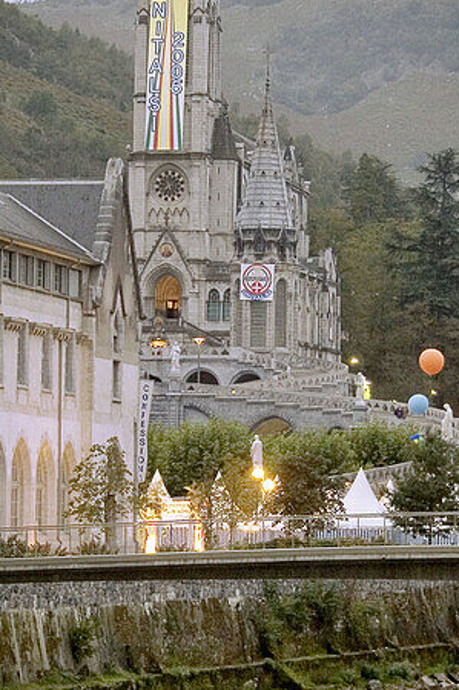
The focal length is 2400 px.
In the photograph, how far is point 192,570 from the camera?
196 ft

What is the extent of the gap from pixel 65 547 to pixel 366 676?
11.0m

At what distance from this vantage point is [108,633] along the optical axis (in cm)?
6847

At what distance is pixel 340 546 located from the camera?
61.5 meters

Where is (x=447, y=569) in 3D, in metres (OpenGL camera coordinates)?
(5.27, -5.42, -58.34)

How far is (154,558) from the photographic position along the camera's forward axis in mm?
58278

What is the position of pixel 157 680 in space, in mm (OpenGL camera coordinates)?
(-2072, -9612, -68957)

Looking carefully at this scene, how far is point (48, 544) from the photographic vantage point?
245 ft

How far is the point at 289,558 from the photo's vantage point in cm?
5735

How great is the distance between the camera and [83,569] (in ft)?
190

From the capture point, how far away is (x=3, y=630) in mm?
62739

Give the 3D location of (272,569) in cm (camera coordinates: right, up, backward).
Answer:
(104, -541, -5811)

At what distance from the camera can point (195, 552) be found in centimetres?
5913
